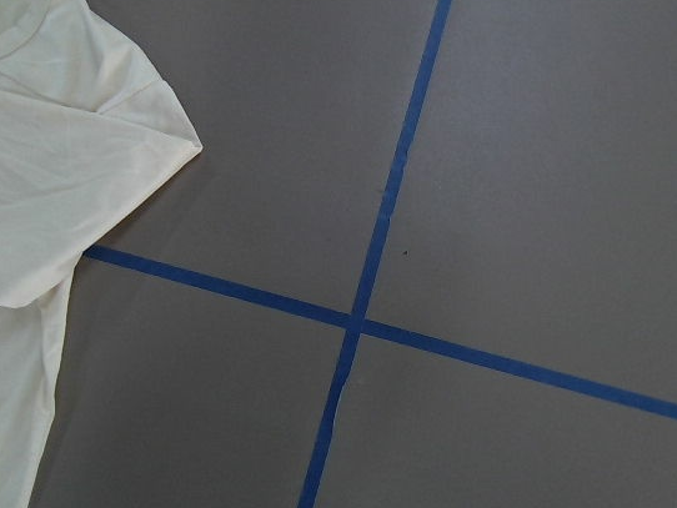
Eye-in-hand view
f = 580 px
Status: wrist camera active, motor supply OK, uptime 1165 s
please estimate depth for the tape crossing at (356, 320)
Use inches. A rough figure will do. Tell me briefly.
Around 15 in.
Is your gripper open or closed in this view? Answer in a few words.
Can't tell, gripper not visible.
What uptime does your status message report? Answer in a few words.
1165 s
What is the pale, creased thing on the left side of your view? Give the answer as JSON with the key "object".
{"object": "white cloth"}
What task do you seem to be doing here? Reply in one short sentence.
I may be handling or folding a piece of fabric, though the photo alone doesn't make the task certain.
